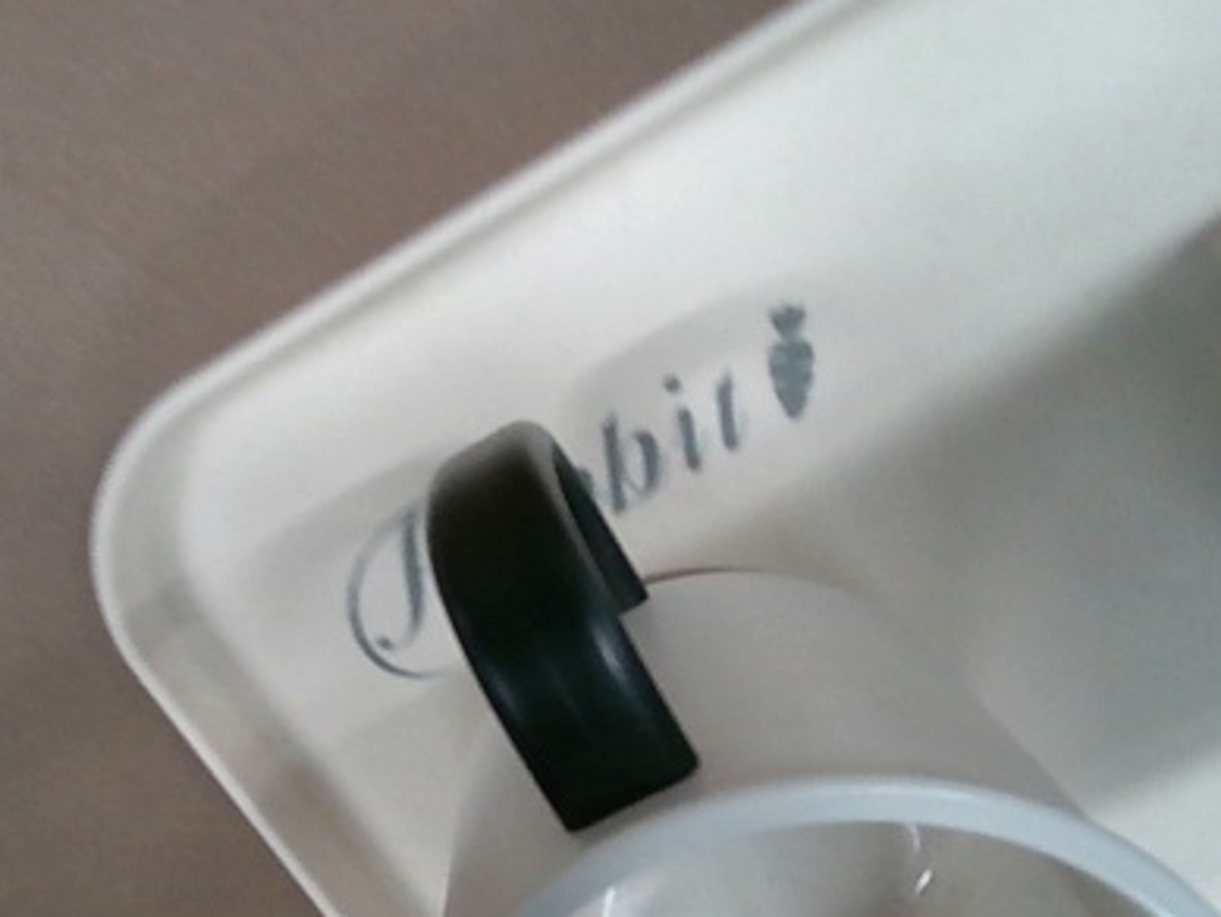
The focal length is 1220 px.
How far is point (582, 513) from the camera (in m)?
0.139
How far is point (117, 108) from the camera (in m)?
0.171
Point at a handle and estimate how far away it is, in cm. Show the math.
Location: (535, 576)
Edge pixels: (468, 449), (642, 797)
Span in pixels = √((642 - 468)² + (797 - 449)²) = 389 px
Physical span ≈ 3.6 cm
Depth = focal length × physical span / span in pixels = 1220 × 3.6 / 389 = 11.3 cm
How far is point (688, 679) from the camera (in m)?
0.132
